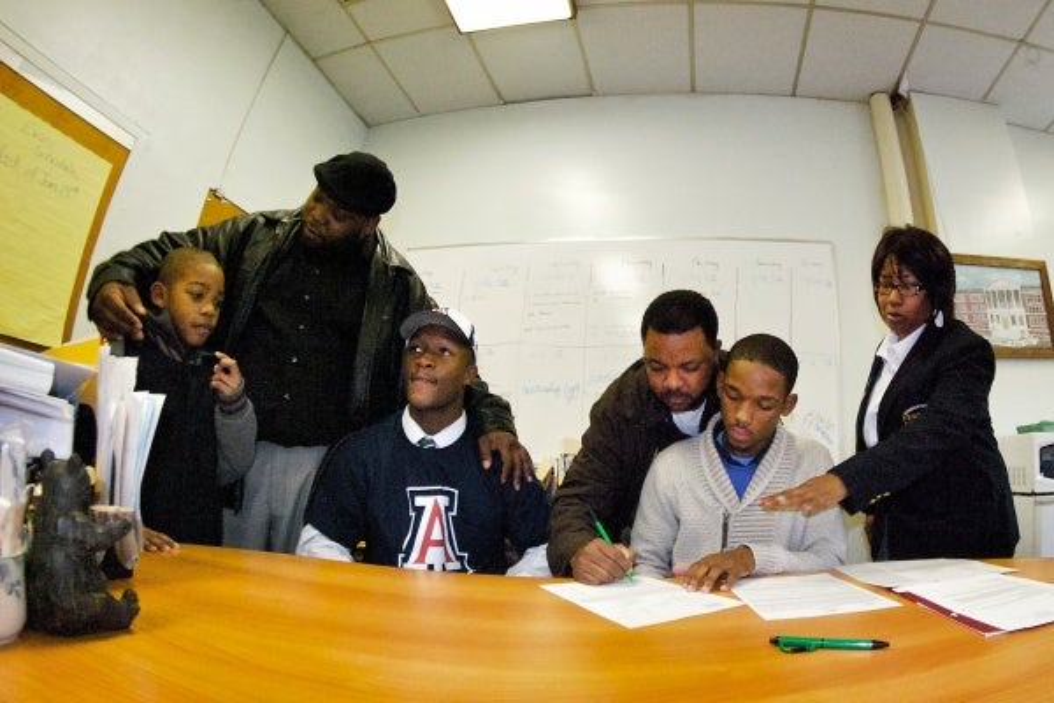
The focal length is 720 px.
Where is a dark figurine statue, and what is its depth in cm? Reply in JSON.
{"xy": [72, 559], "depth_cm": 73.1}
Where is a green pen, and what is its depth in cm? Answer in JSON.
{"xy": [821, 644], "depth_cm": 81.9}
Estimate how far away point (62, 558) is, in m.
0.724
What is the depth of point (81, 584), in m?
0.737
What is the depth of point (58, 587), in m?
0.721
